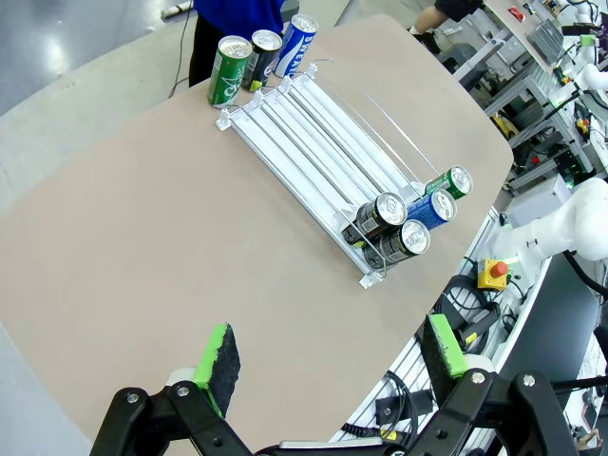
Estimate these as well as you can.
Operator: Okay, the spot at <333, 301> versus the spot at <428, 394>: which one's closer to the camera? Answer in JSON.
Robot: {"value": "spot at <333, 301>"}
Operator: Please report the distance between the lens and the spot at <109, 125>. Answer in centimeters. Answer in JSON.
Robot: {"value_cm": 137.7}
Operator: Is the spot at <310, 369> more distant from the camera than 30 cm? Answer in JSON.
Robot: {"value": true}
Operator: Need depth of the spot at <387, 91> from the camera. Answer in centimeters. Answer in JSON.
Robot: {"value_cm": 74.4}
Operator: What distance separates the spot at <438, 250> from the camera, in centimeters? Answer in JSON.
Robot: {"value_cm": 65.4}
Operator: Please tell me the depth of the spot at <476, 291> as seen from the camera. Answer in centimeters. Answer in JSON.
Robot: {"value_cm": 84.8}
